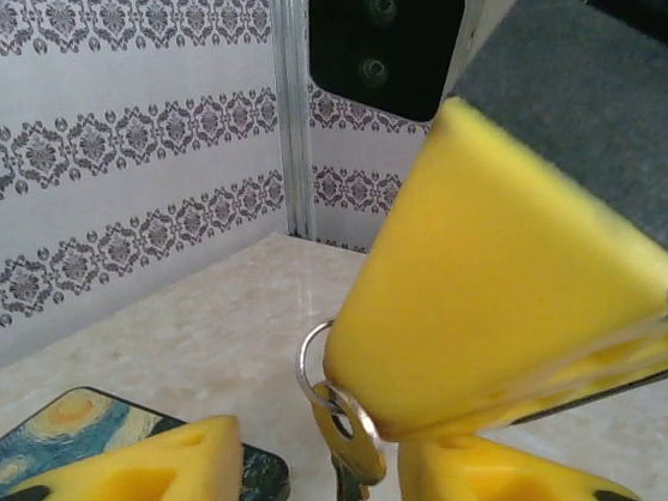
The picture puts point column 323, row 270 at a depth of 27 inches.
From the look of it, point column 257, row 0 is 28 inches from the camera.
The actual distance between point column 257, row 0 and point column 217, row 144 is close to 9 inches.
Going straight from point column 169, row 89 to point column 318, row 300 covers 13 inches.
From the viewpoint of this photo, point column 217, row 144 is 27 inches away.
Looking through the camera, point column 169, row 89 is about 24 inches away.
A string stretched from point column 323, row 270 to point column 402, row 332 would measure 25 inches.
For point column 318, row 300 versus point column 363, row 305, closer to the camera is point column 363, row 305.
